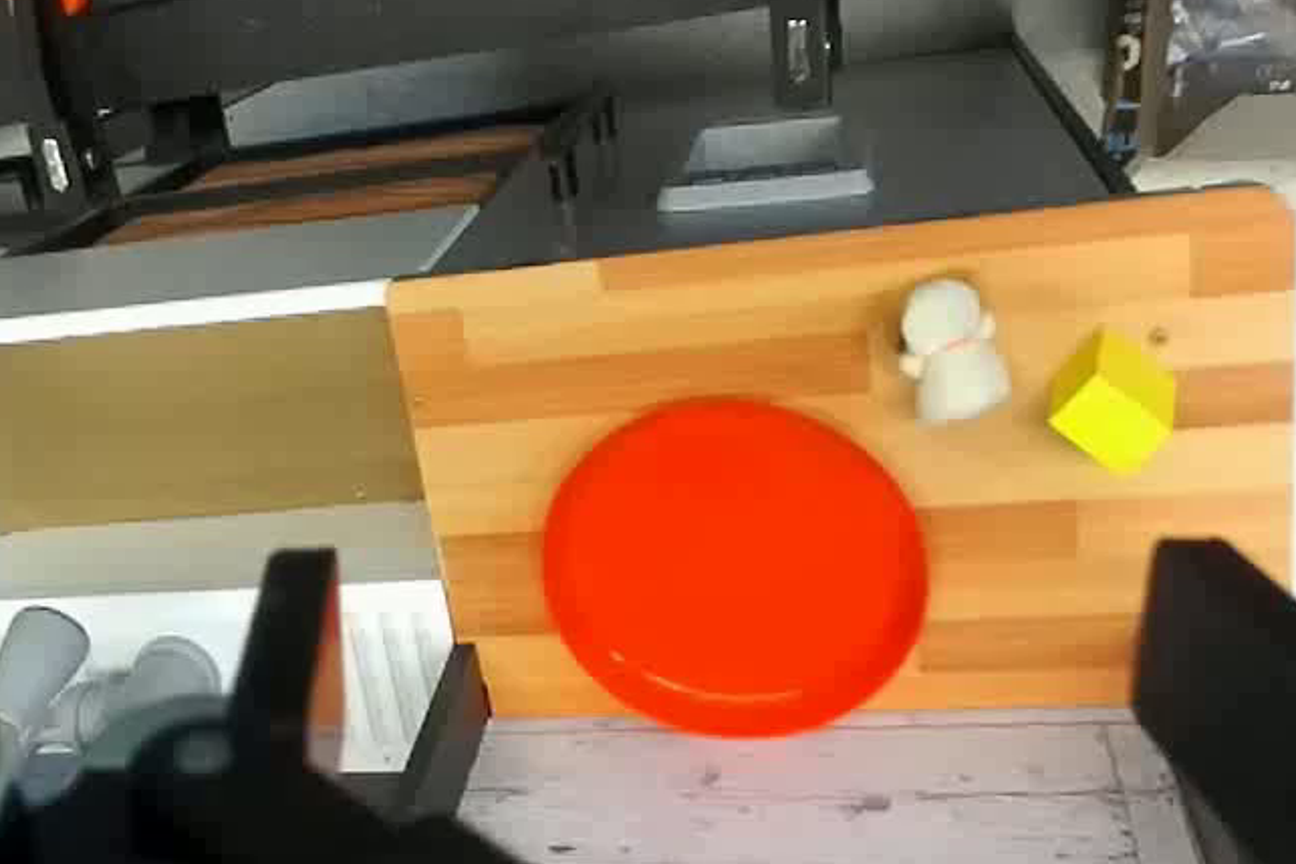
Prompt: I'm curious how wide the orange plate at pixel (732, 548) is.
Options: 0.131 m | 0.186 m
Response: 0.186 m

